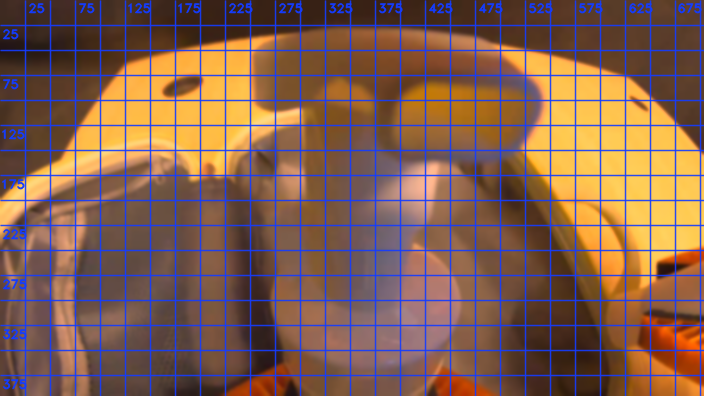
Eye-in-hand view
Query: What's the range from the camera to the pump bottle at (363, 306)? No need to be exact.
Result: 3 in
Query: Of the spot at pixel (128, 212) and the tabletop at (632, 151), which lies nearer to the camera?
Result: The spot at pixel (128, 212)
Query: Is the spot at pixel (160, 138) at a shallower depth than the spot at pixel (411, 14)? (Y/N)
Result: Y
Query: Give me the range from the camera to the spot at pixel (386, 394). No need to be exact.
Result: 3 in
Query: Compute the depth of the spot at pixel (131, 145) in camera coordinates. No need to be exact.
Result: 9 in
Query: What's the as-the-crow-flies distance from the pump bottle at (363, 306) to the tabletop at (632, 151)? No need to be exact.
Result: 22 in
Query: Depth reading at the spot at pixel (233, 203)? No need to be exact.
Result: 7 in
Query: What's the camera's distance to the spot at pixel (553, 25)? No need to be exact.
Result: 18 in
